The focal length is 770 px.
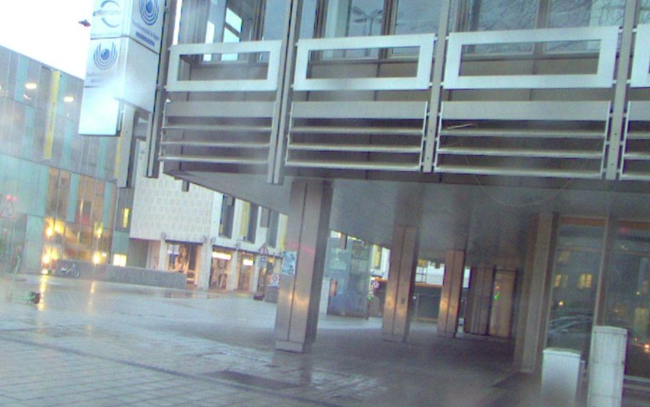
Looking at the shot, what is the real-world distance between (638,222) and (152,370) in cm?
977

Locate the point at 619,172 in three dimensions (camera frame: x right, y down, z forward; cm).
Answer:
(396, -37, 1140)

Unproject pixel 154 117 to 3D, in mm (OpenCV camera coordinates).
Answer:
(-3111, -1515, 13879)

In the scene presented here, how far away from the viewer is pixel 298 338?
46.1 feet

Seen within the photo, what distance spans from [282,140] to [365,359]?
4.39 m

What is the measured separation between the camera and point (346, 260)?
43639 mm

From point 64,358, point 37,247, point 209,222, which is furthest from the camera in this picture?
point 209,222

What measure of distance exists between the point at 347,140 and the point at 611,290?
5715 millimetres

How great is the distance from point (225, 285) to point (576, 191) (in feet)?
221

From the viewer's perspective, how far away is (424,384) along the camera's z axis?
39.3 ft

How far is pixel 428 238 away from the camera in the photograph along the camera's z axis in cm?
2462

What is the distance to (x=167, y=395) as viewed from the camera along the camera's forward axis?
798 cm

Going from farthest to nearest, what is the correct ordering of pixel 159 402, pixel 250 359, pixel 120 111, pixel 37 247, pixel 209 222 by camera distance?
1. pixel 209 222
2. pixel 37 247
3. pixel 120 111
4. pixel 250 359
5. pixel 159 402

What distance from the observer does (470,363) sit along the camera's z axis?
633 inches

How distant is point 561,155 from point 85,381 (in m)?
7.23

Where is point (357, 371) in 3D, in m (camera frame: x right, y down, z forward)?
(0.51, 2.68, 12.79)

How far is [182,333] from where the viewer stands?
15.4m

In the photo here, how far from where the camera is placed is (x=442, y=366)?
14.8 m

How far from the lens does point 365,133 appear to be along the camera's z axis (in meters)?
12.5

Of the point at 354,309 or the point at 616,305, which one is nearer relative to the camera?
the point at 616,305

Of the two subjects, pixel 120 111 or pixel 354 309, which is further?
pixel 354 309

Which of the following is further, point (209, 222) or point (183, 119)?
point (209, 222)

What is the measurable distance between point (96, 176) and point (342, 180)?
6299 centimetres
